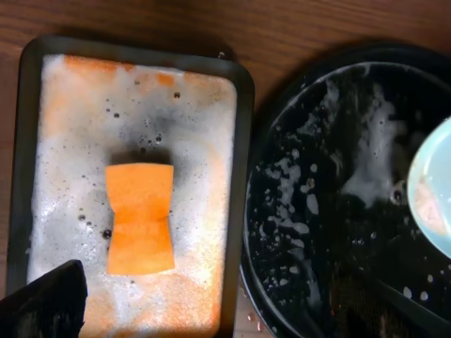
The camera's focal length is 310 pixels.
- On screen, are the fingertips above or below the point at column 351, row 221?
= below
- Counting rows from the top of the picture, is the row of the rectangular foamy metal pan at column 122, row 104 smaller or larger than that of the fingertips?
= smaller
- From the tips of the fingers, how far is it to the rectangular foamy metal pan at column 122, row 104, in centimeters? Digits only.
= 21.4
